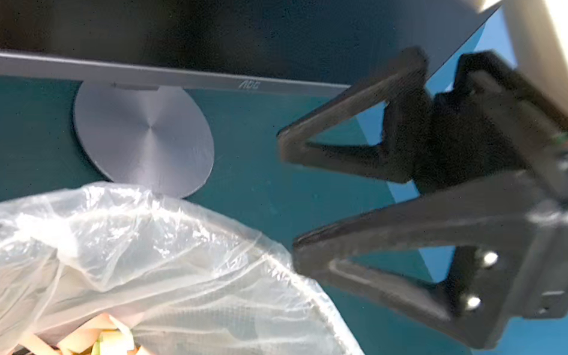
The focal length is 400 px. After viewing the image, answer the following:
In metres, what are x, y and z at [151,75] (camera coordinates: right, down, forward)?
(-0.106, -0.074, 0.306)

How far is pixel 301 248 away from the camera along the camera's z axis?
0.17 metres

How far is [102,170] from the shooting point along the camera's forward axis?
42.8cm

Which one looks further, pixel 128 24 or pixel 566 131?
pixel 128 24

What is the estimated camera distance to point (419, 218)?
0.525ft

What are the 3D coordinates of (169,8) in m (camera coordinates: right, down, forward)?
(-0.080, -0.107, 0.269)

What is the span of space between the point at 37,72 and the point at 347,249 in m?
0.22

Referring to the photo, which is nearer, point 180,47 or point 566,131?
point 566,131

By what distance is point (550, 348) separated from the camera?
29.83 inches

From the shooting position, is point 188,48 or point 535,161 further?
point 188,48

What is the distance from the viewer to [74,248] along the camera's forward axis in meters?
0.15

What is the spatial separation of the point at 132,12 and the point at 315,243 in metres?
0.19

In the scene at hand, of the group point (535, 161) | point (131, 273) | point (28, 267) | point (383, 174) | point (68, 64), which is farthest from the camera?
point (68, 64)

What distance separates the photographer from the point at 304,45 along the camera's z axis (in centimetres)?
38.4

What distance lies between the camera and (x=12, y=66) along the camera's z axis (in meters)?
0.23

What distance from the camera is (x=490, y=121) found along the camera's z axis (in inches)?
7.09

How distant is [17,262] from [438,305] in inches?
6.59

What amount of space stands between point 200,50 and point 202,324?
19.6cm

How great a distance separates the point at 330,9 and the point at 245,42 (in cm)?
8.0

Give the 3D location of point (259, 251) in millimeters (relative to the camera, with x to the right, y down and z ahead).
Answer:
(-13, 33, 191)

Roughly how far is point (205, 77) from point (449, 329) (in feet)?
0.84

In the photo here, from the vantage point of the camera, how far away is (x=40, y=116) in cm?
41.5

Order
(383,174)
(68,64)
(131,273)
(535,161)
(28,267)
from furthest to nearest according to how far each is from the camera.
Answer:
(68,64), (383,174), (131,273), (535,161), (28,267)
